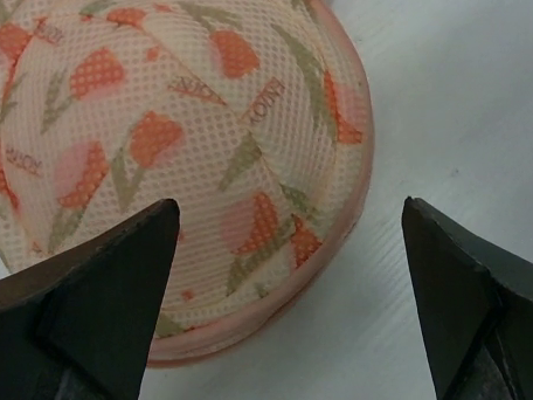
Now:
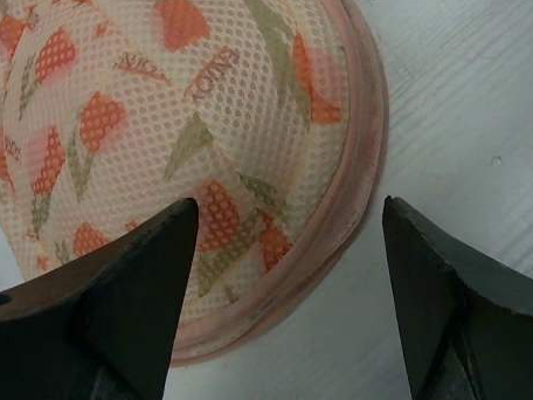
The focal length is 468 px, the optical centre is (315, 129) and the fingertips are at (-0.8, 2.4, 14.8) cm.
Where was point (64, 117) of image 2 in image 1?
[111, 133]
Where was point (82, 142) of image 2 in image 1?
[132, 157]
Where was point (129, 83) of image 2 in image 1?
[187, 105]
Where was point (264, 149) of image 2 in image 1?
[304, 164]
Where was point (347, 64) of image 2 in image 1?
[365, 97]
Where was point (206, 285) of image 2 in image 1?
[234, 285]
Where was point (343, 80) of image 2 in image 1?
[362, 109]
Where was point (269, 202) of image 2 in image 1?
[303, 209]
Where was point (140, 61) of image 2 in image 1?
[197, 85]
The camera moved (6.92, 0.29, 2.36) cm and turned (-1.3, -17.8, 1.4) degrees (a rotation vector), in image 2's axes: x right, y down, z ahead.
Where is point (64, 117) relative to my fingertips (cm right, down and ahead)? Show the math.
In image 1: (111, 133)
Lens distortion: small
Corrected for the turn = (111, 133) rotated by (1.3, 17.8, -1.4) degrees = (268, 125)
Disparity in x = 268 - 64 = 204 px
Pixels from centre = 268 - 315 = -47 px
Depth = (focal length × move right - pixels from centre × move ahead) / disparity = (468 × 6.92 - (-47) × 2.36) / 204 = (3238.56 - (-110.92)) / 204 = 3349.48 / 204 = 16.4 cm
Right of the camera = (x - centre x) × depth / focal length = (64 - 315) × 16.4 / 468 = -8.8 cm
Down from the camera = (y - centre y) × depth / focal length = (117 - 129) × 16.4 / 468 = -0.4 cm
From the fingertips = (right, down, depth) - fingertips = (-8.8, -0.4, 16.4) - (-0.8, 2.4, 14.8) = (-8.0, -2.8, 1.6) cm
If I closed now, would that point be between the fingertips? no
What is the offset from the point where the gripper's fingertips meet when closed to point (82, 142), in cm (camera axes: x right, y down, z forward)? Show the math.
In image 1: (132, 157)
Lens distortion: small
Corrected for the turn = (132, 157) rotated by (1.3, 17.8, -1.4) degrees = (287, 147)
Disparity in x = 287 - 82 = 205 px
Pixels from centre = 287 - 315 = -28 px
Depth = (focal length × move right - pixels from centre × move ahead) / disparity = (468 × 6.92 - (-28) × 2.36) / 205 = (3238.56 - (-66.08)) / 205 = 3304.64 / 205 = 16.1 cm
Right of the camera = (x - centre x) × depth / focal length = (82 - 315) × 16.1 / 468 = -8.0 cm
Down from the camera = (y - centre y) × depth / focal length = (142 - 129) × 16.1 / 468 = 0.4 cm
From the fingertips = (right, down, depth) - fingertips = (-8.0, 0.4, 16.1) - (-0.8, 2.4, 14.8) = (-7.2, -2.0, 1.3) cm
If I closed now, would that point be between the fingertips? no
